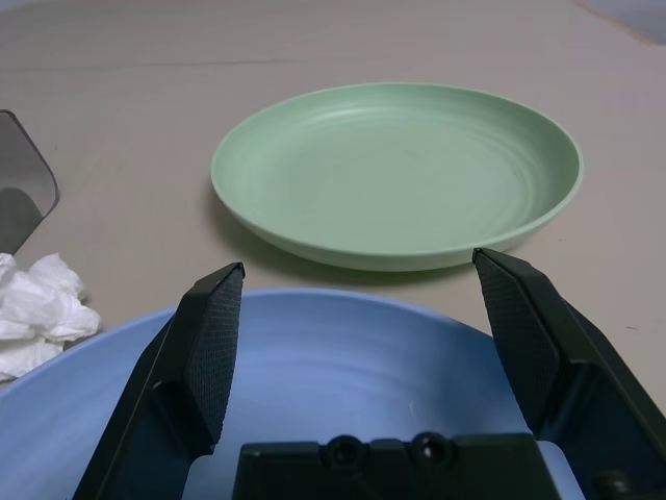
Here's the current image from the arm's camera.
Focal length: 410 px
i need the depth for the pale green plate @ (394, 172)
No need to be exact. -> 24 cm
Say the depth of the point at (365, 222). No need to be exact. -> 21 cm
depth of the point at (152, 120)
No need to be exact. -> 33 cm
